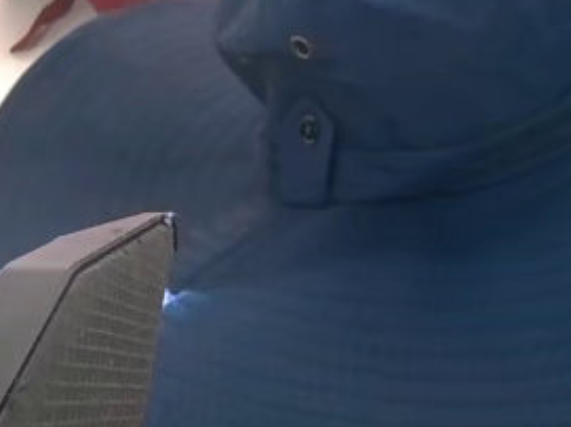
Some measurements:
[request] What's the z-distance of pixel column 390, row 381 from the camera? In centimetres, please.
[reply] 16.2 centimetres.
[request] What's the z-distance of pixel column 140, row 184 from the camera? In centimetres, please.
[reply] 22.1 centimetres.
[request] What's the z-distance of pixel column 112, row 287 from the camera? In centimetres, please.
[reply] 8.7 centimetres.
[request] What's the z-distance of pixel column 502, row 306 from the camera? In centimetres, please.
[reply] 16.9 centimetres.
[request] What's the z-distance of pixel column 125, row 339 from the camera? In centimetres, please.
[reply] 9.0 centimetres.
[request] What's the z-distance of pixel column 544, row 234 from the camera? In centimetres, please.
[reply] 17.7 centimetres.
